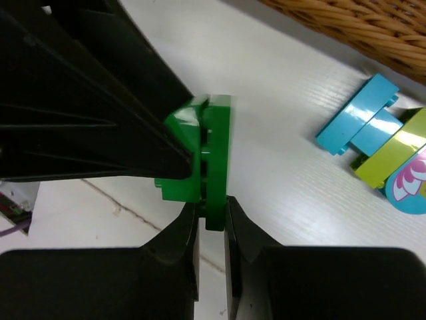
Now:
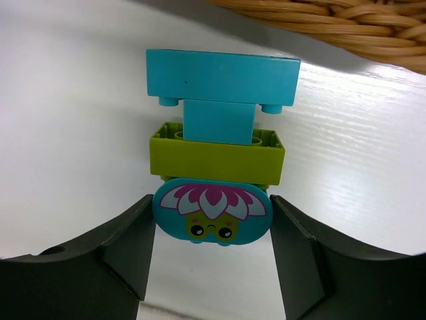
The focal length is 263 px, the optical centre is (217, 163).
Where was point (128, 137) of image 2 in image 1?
[274, 138]
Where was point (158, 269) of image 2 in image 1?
hidden
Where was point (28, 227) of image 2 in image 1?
hidden
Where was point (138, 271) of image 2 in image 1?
on the gripper
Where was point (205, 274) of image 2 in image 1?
hidden
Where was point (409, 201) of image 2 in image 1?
out of view
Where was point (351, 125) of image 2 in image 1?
out of view
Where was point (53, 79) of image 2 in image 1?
[233, 86]
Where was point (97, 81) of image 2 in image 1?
[265, 94]
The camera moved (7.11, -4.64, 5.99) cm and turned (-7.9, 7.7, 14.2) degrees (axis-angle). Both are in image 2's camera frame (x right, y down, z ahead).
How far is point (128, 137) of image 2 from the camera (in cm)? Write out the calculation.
In image 1: (274, 138)
Lens distortion: small
Corrected for the turn = (274, 138) rotated by (7.9, -7.7, -14.2) degrees = (227, 93)
Parallax in x = 227 - 128 = 99 px
Pixels from centre = 227 - 217 = 10 px
Depth = (focal length * move right - pixels from centre * move ahead) / parallax = (263 * 7.11 - 10 * 5.99) / 99 = (1869.93 - 59.9) / 99 = 1810.03 / 99 = 18.3 cm
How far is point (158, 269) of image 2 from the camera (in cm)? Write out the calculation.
In image 1: hidden, so can't triangulate
Estimated depth ~ 22.0 cm
